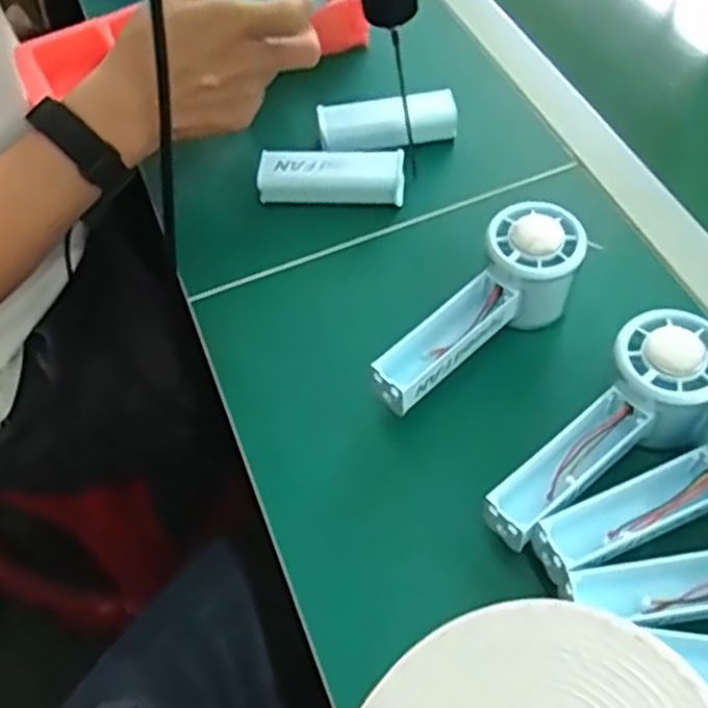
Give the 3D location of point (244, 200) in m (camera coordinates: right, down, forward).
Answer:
(-0.081, -0.114, 0.552)

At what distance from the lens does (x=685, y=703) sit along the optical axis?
21.8cm

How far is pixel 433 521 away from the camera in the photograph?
1.543 ft

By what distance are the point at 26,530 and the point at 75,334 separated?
0.589 metres

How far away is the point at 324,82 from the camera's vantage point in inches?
24.81

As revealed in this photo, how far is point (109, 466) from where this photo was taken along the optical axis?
68.1 centimetres

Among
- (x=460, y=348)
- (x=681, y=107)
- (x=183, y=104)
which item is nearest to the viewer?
(x=460, y=348)

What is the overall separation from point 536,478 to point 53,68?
20.08 inches

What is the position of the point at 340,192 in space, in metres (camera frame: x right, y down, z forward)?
(-0.009, -0.113, 0.522)

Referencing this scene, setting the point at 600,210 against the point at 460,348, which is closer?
the point at 460,348

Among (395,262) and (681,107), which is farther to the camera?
(681,107)

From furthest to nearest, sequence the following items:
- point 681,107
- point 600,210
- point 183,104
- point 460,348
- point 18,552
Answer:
point 681,107 > point 18,552 > point 600,210 > point 183,104 > point 460,348

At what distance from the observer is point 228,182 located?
56.4 centimetres

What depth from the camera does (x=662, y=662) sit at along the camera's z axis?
9.01 inches

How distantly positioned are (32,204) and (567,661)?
15.55 inches

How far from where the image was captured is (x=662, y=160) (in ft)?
4.269

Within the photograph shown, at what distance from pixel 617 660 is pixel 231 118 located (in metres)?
0.407

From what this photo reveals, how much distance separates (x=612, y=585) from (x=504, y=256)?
0.187 meters

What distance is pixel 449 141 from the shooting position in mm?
562

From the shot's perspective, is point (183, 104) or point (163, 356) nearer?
point (183, 104)

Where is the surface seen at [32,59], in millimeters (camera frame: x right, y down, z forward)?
(-259, -237, 601)

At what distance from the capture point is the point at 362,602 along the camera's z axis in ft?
1.589

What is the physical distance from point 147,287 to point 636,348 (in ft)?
1.255
